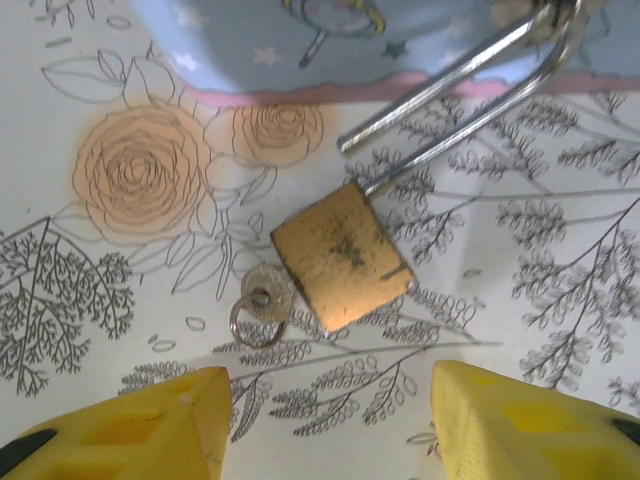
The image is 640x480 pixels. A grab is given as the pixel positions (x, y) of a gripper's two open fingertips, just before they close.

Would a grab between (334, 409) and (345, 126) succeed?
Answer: No

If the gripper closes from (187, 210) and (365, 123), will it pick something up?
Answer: No

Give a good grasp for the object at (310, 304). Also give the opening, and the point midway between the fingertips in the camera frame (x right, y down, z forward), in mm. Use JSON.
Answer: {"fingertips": [[259, 309], [417, 215]], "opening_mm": 49, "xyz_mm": [4, 6, 103]}

